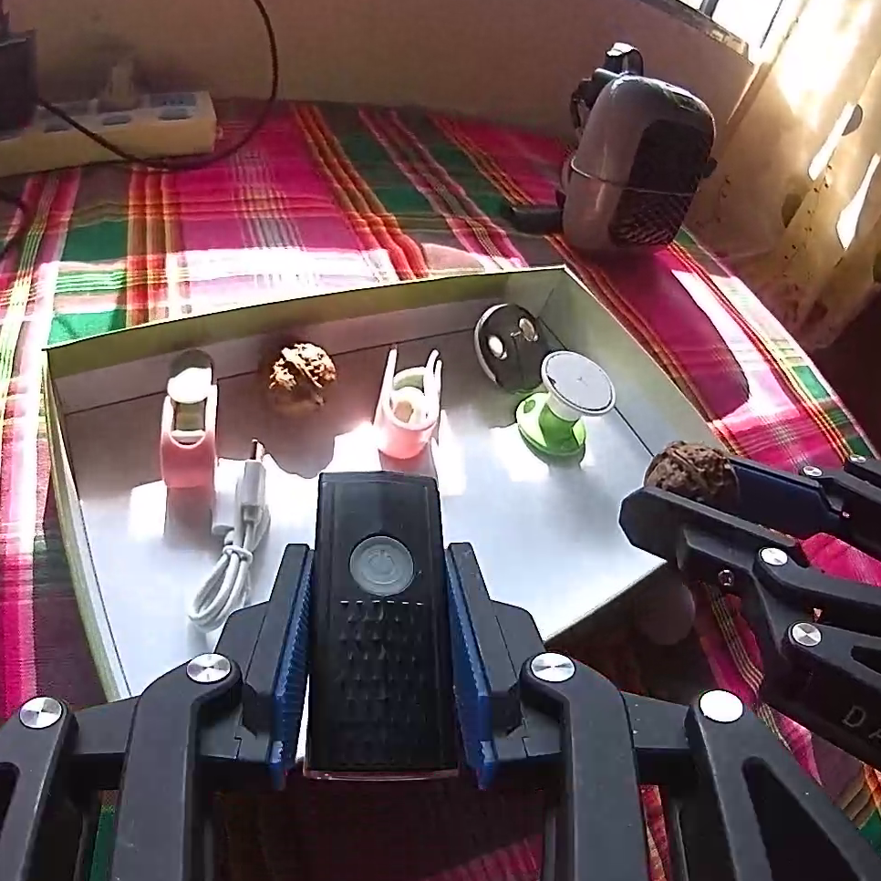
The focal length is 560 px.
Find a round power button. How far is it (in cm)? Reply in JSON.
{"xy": [382, 564], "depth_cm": 11.0}
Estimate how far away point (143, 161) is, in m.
0.321
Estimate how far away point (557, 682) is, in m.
0.075
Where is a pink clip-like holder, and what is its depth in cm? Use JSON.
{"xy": [191, 438], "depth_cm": 17.7}
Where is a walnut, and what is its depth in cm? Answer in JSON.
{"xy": [301, 378], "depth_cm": 19.9}
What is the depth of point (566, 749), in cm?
6.2
